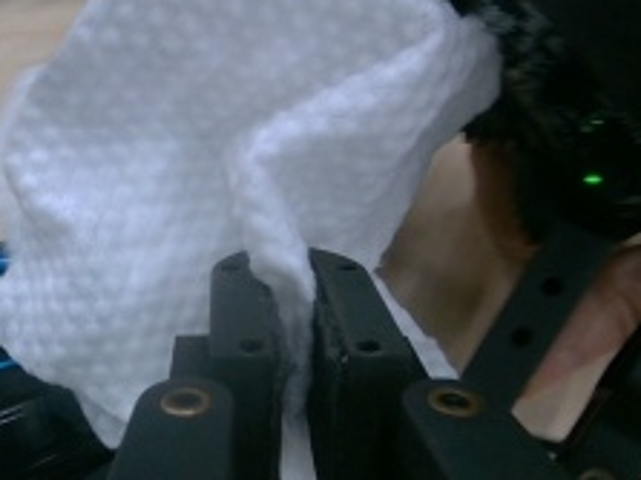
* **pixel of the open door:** Not found.
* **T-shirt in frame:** No.
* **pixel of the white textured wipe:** [234, 136]
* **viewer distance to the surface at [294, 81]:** 10 cm.
